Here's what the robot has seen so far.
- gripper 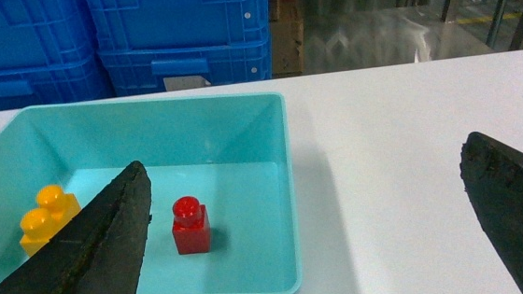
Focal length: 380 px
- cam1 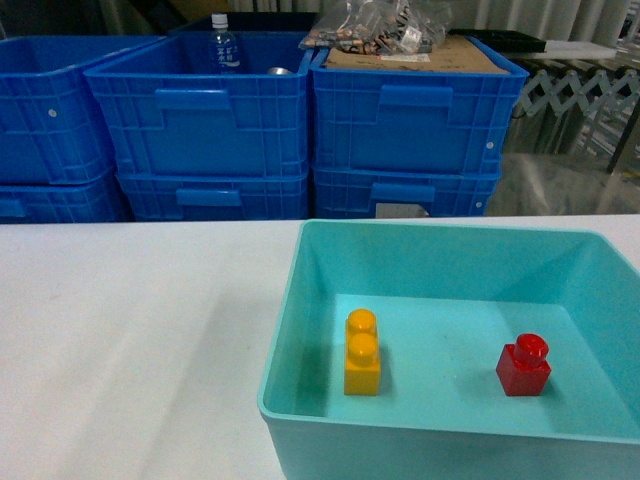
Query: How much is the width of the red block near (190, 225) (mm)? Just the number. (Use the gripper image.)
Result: 36
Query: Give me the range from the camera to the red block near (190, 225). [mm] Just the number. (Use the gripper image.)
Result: 360
